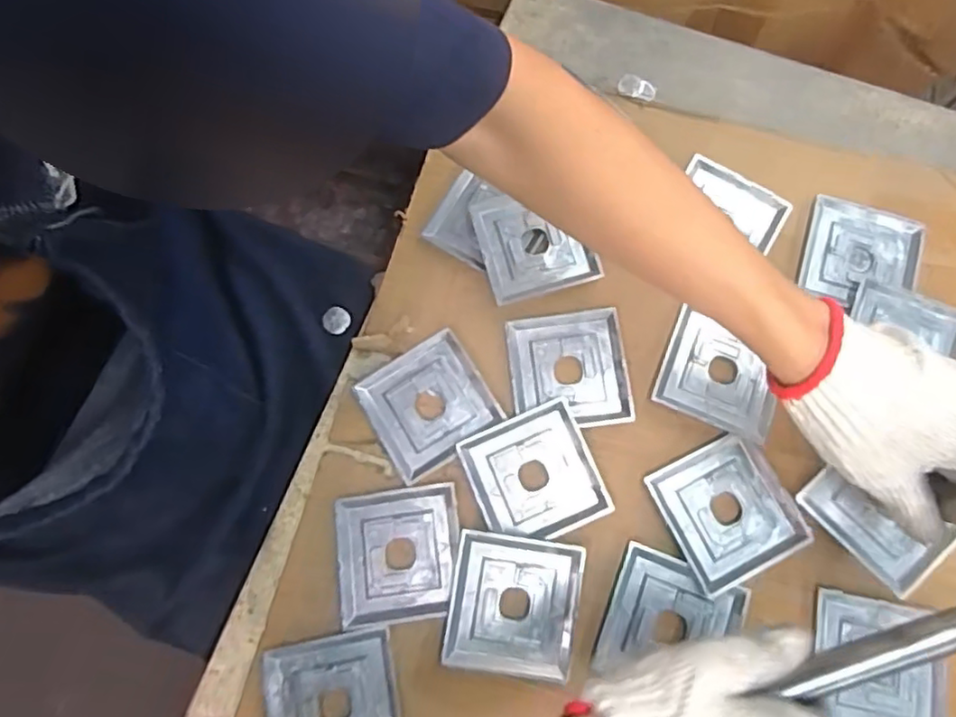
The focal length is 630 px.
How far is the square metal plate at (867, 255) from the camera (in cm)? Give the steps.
Edge pixels: (803, 244), (916, 273)
True size ~ 9.7 cm
Apparent size = sqrt((916 - 803)**2 + (273 - 244)**2) = 117 px
Distance from the camera = focal length * true size / apparent size = 630 * 9.7 / 117 = 52.2 cm
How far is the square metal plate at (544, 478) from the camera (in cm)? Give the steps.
Edge pixels: (505, 420), (557, 538)
True size ~ 9.7 cm
Apparent size = sqrt((557 - 505)**2 + (538 - 420)**2) = 129 px
Distance from the camera = focal length * true size / apparent size = 630 * 9.7 / 129 = 47.4 cm
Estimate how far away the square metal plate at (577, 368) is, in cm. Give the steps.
Edge pixels: (510, 381), (626, 364)
True size ~ 9.3 cm
Apparent size = sqrt((626 - 510)**2 + (381 - 364)**2) = 117 px
Distance from the camera = focal length * true size / apparent size = 630 * 9.3 / 117 = 50.1 cm
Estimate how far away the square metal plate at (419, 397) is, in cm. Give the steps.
Edge pixels: (378, 441), (481, 376)
True size ~ 9.6 cm
Apparent size = sqrt((481 - 378)**2 + (441 - 376)**2) = 122 px
Distance from the camera = focal length * true size / apparent size = 630 * 9.6 / 122 = 49.6 cm
